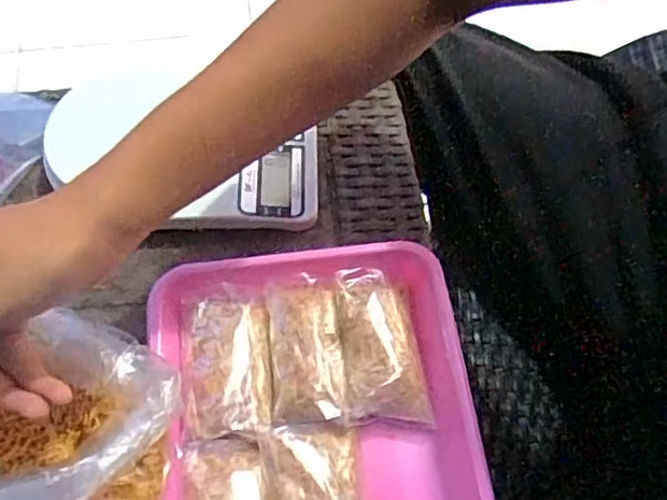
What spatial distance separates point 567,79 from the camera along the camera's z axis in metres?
0.53

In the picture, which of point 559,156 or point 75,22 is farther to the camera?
point 75,22

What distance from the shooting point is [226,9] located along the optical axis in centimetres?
146.0

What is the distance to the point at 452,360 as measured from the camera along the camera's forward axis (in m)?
0.38

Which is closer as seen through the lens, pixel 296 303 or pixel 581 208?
pixel 296 303

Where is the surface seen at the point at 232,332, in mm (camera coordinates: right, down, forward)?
(-58, 49, 369)

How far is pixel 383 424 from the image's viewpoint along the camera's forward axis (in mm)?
360

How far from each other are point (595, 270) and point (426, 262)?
0.23 metres

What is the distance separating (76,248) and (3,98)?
0.27m

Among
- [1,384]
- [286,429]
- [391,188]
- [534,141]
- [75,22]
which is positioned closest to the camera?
[1,384]

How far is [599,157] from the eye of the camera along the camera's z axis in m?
0.54

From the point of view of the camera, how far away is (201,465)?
337 mm

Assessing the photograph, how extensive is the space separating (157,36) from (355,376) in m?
1.27

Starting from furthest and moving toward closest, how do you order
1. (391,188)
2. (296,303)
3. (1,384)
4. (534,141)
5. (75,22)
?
(75,22) > (534,141) > (391,188) > (296,303) > (1,384)

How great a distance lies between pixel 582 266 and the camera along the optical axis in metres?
0.54

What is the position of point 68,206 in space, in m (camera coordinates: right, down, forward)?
(-0.112, -0.018, 0.272)

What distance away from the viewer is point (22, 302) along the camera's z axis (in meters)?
0.26

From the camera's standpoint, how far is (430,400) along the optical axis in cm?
36.7

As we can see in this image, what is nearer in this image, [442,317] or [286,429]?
[286,429]

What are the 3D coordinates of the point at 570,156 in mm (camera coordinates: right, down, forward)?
(201, -78, 543)

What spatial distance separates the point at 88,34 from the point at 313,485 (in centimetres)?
129.0

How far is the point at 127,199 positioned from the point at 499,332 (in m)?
0.36

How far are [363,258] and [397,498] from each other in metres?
0.14
